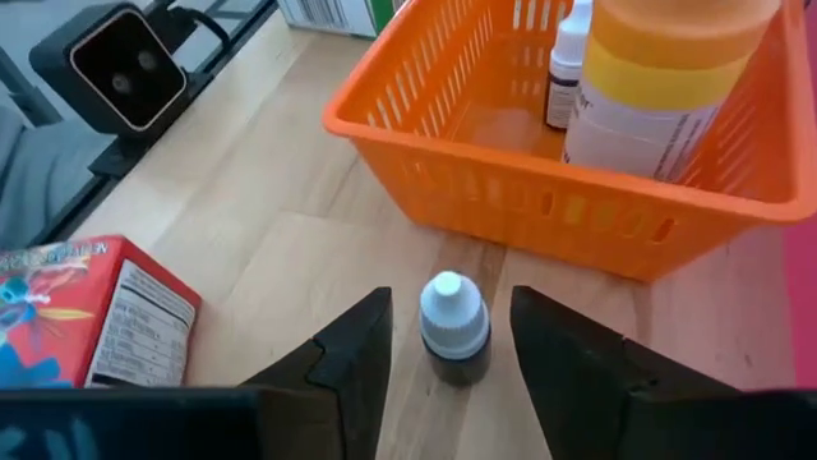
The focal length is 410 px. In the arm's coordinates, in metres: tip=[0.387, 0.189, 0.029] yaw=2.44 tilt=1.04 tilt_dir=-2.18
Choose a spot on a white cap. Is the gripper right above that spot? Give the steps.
White cap: pixel (453, 335)
Spot straight below the gripper: (451, 302)
Gap right in the picture ~ 0.000 m
Gap up in the picture ~ -0.013 m
Picture right, in the arm's axes = (cos(yaw), sin(yaw)) = (cos(2.44), sin(2.44)) = (-0.764, 0.645)
Picture up, in the arm's axes = (-sin(yaw), cos(yaw)) = (-0.645, -0.764)
Move = gap right * picture right + gap up * picture up = 0.000 * (-0.764, 0.645) + (-0.013) * (-0.645, -0.764) = (0.008, 0.010) m
New position = tip + move = (0.387, 0.189) + (0.008, 0.010) = (0.395, 0.199) m
Distance to move = sqrt(0.008**2 + 0.010**2) = 0.013 m
Lined up (within 0.02 m)? 0.013 < 0.02, so yes
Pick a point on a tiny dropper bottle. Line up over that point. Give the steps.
Tiny dropper bottle: pixel (564, 69)
Spot straight below the gripper: (451, 302)
Gap right in the picture ~ 0.048 m
Gap up in the picture ~ 0.090 m
Picture right, in the arm's axes = (cos(yaw), sin(yaw)) = (cos(2.44), sin(2.44)) = (-0.764, 0.645)
Picture up, in the arm's axes = (-sin(yaw), cos(yaw)) = (-0.645, -0.764)
Move = gap right * picture right + gap up * picture up = 0.048 * (-0.764, 0.645) + 0.090 * (-0.645, -0.764) = (-0.095, -0.038) m
New position = tip + move = (0.387, 0.189) + (-0.095, -0.038) = (0.292, 0.151) m
Distance to move = sqrt((-0.095)**2 + (-0.038)**2) = 0.102 m
Lined up to begin with (within 0.02 m)? 0.102 >= 0.02, so no
